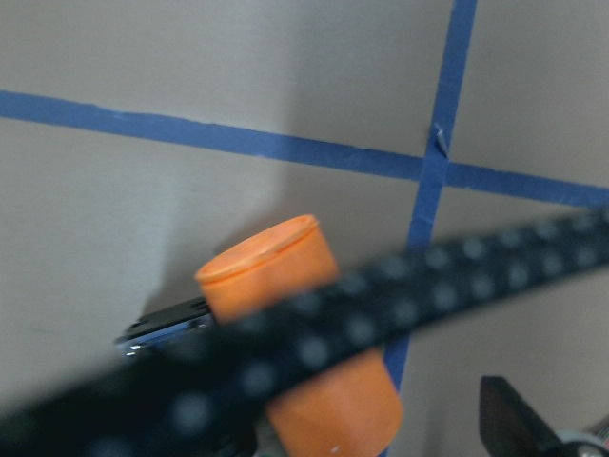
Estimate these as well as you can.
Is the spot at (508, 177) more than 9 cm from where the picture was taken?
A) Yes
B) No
A)
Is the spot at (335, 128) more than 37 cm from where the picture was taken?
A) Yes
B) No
B)
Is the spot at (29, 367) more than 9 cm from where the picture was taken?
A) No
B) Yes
B)
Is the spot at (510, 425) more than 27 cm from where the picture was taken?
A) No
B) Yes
A)
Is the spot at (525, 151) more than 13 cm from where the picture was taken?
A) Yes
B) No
A)
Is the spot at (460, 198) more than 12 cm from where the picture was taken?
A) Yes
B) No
A)
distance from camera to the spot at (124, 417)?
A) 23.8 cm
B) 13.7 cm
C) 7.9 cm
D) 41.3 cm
B)
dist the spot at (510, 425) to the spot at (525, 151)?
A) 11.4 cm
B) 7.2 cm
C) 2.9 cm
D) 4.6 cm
A)
